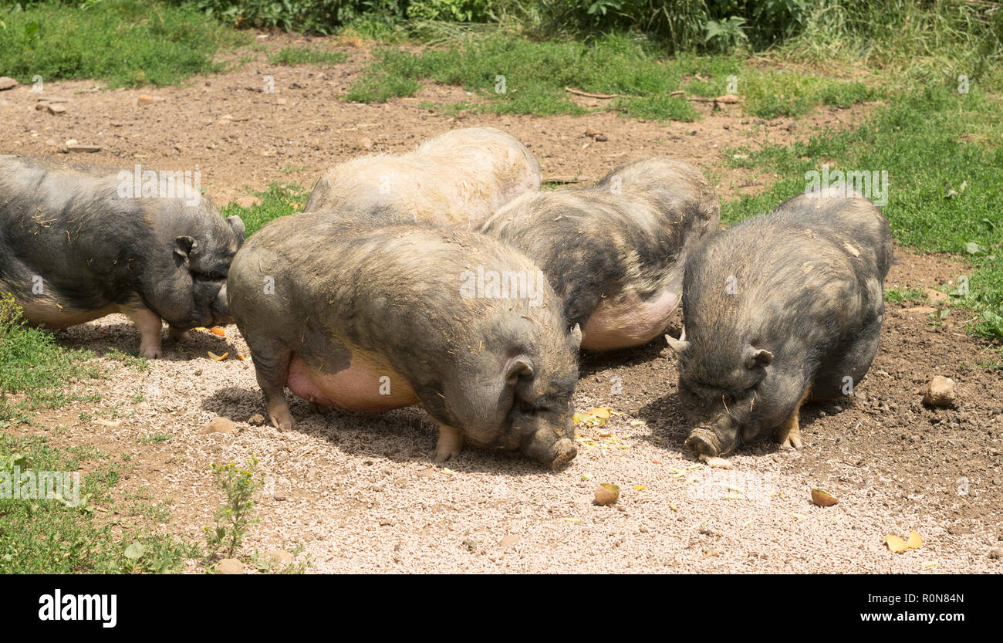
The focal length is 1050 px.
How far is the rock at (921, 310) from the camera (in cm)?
771.9
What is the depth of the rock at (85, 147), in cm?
1075.0
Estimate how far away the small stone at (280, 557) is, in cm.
466.2
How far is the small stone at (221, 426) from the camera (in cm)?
602.7
